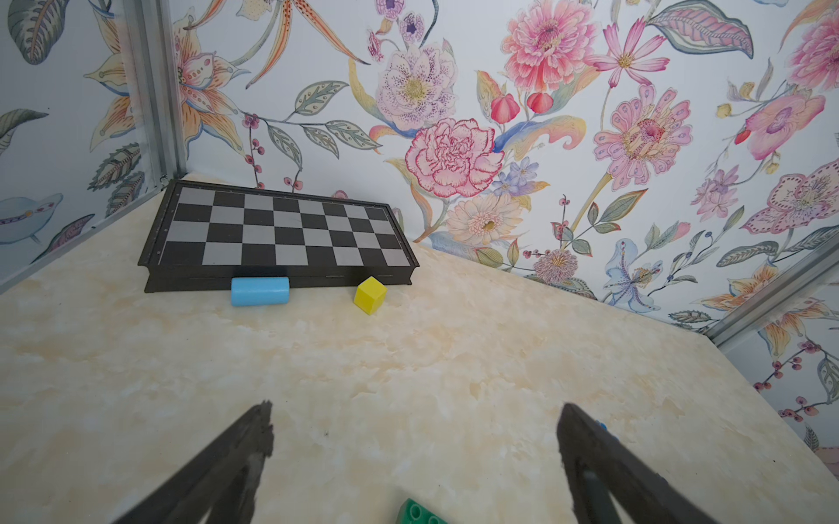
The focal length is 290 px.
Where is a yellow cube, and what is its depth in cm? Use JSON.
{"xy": [371, 291], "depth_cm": 37.3}
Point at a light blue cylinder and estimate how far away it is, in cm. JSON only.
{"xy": [251, 291], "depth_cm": 31.9}
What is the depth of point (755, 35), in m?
0.394
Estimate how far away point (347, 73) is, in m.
0.423
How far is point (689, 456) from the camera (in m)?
0.389
